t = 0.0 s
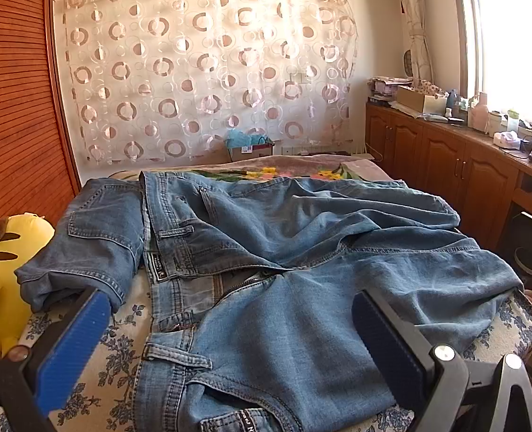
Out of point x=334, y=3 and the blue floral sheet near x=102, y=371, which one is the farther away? Of point x=334, y=3 and the blue floral sheet near x=102, y=371, the more remote from the camera is point x=334, y=3.
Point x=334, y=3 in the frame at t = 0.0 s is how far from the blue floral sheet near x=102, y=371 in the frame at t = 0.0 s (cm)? Taking depth into account, the blue floral sheet near x=102, y=371 in the frame at t = 0.0 s and point x=334, y=3 in the frame at t = 0.0 s are 247.9 cm apart.
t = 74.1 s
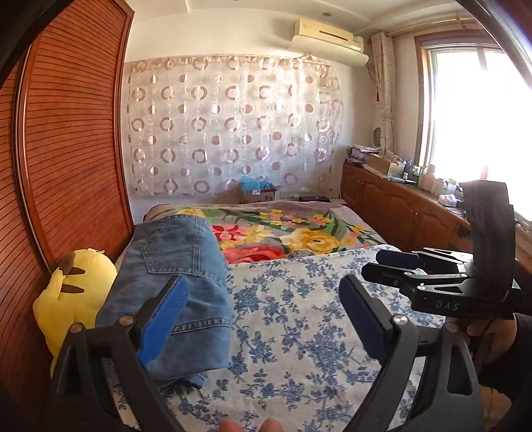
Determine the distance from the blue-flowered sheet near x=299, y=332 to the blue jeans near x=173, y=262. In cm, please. The real-world distance between the blue-flowered sheet near x=299, y=332 and the blue jeans near x=173, y=262 is approximately 22.4 cm.
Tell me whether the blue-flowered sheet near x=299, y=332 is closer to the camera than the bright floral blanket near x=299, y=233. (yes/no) Yes
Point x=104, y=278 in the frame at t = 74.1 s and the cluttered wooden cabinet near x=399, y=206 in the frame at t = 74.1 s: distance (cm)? The straight-line distance between point x=104, y=278 in the frame at t = 74.1 s and the cluttered wooden cabinet near x=399, y=206 in the frame at t = 74.1 s is 190.3 cm.
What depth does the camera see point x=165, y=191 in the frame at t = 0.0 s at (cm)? The camera sees point x=165, y=191 in the frame at t = 0.0 s at a depth of 46.1 cm.
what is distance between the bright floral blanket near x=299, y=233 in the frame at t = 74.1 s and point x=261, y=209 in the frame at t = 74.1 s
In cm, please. A straight line from the bright floral blanket near x=299, y=233 in the frame at t = 74.1 s to point x=261, y=209 in the frame at t = 74.1 s would be 35.0 cm long.
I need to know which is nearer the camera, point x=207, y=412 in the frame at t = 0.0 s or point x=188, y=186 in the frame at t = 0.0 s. When point x=207, y=412 in the frame at t = 0.0 s and point x=188, y=186 in the frame at t = 0.0 s are compared by distance to the camera, the closer is point x=207, y=412 in the frame at t = 0.0 s.
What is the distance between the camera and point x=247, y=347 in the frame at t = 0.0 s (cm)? The camera is separated from point x=247, y=347 in the frame at t = 0.0 s by 24.4 cm.
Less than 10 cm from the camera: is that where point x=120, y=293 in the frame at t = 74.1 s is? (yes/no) No
